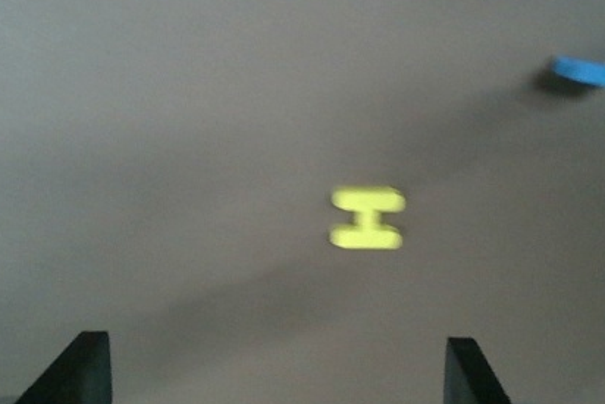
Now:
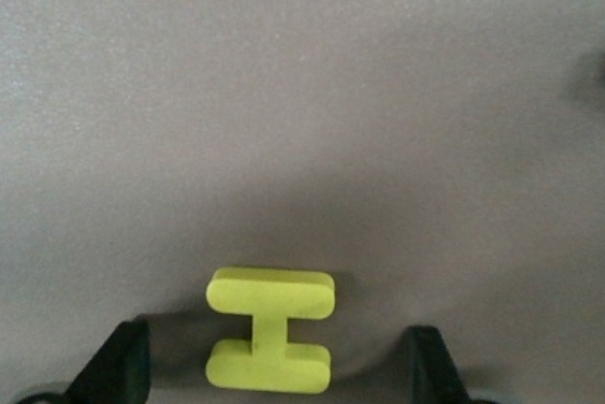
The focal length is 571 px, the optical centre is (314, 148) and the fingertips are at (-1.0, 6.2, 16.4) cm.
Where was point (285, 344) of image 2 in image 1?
[376, 224]
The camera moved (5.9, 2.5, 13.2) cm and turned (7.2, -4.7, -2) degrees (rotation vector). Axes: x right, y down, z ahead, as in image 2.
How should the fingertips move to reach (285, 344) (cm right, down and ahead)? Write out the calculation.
In image 1: (376, 224)
Lens distortion: small
Corrected for the turn = (376, 224) rotated by (-7.2, 4.7, 2) degrees = (422, 303)
Shift in x = 422 - 285 = 137 px
Pixels from centre = 422 - 314 = 108 px
Depth = (focal length × move right - pixels from centre × move ahead) / shift = (571 × 5.9 - 108 × 13.2) / 137 = (3368.9 - 1425.6) / 137 = 1943.3 / 137 = 14.2 cm
Right of the camera = (x - centre x) × depth / focal length = (285 - 314) × 14.2 / 571 = -0.7 cm
Down from the camera = (y - centre y) × depth / focal length = (344 - 148) × 14.2 / 571 = 4.9 cm
Offset = (right, down, depth) - fingertips = (-0.7, 4.9, 14.2) - (-1.0, 6.2, 16.4) = (0.3, -1.3, -2.2) cm
Between the fingers? maybe
